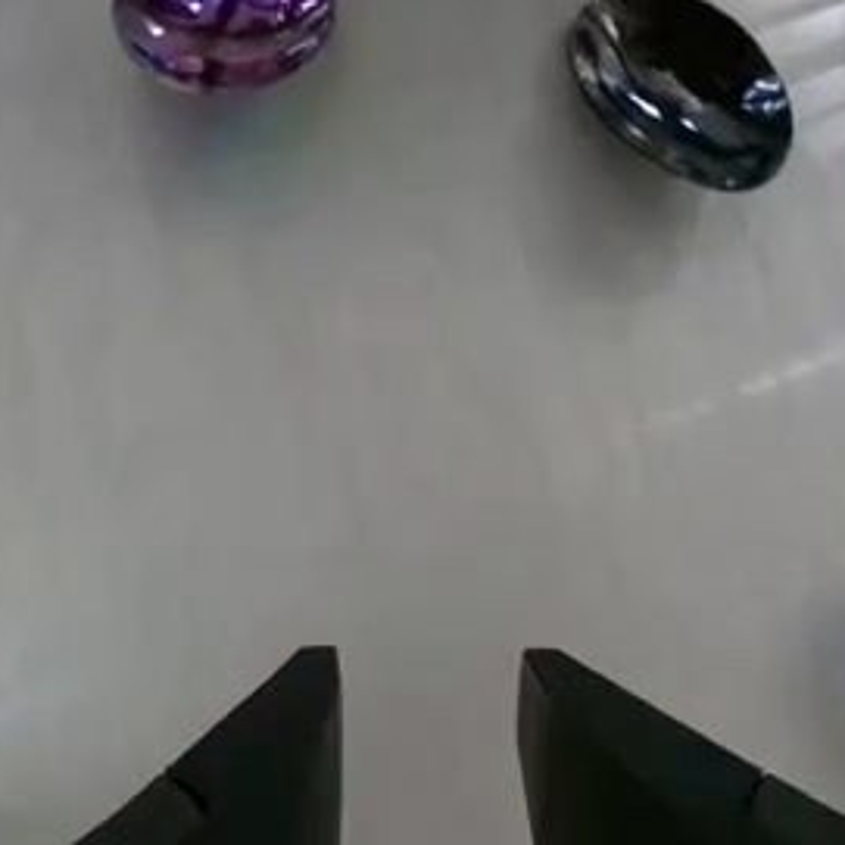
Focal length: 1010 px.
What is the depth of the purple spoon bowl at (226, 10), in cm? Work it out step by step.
Real span ~ 4.1 cm
Opposite edges: (113, 18), (332, 18)
Span in pixels = 332 - 113 = 219 px
Depth = focal length * real span / span in pixels = 1010 * 4.1 / 219 = 18.9 cm
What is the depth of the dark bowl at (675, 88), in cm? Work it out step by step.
Real span ~ 5.4 cm
Opposite edges: (584, 9), (785, 162)
Span in pixels = sqrt((785 - 584)**2 + (162 - 9)**2) = 253 px
Depth = focal length * real span / span in pixels = 1010 * 5.4 / 253 = 21.6 cm
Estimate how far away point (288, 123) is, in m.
0.218
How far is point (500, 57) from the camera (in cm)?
23.2
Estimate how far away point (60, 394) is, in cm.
19.3
